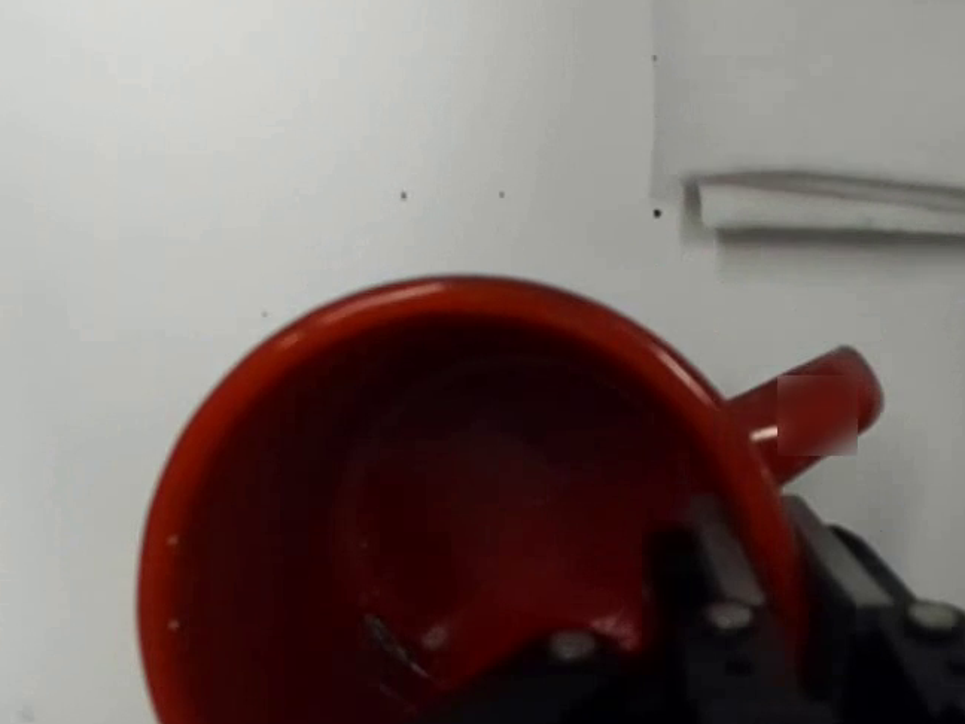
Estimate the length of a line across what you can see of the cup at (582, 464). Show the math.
Real size ~ 12.6 cm
Opposite edges: (139, 620), (865, 365)
Size in pixels = sqrt((865 - 139)**2 + (620 - 365)**2) = 769 px
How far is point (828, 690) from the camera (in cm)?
14.0
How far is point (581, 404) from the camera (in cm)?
20.2
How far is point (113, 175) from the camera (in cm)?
24.4
